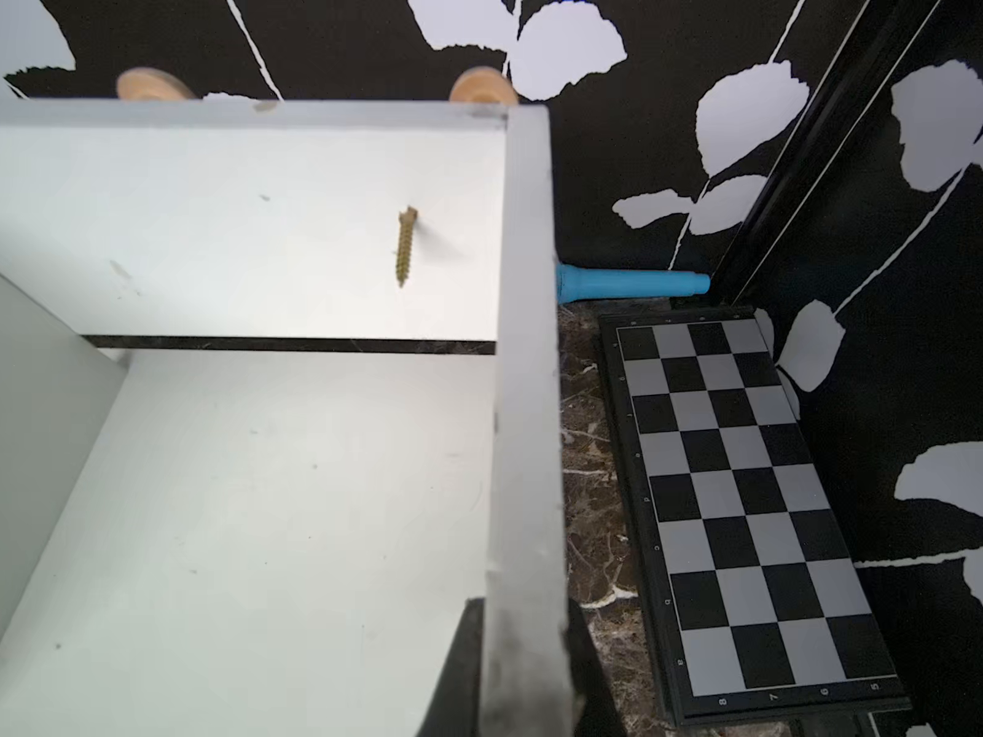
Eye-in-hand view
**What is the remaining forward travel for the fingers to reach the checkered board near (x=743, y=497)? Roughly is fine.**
9 inches

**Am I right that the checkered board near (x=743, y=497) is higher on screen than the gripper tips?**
Yes

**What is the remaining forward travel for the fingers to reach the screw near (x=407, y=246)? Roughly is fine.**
3 inches

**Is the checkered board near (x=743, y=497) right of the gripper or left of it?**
Right

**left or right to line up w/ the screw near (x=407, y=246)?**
Left

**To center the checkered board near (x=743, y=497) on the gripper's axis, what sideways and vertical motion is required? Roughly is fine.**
8 inches to the right, then 7 inches down

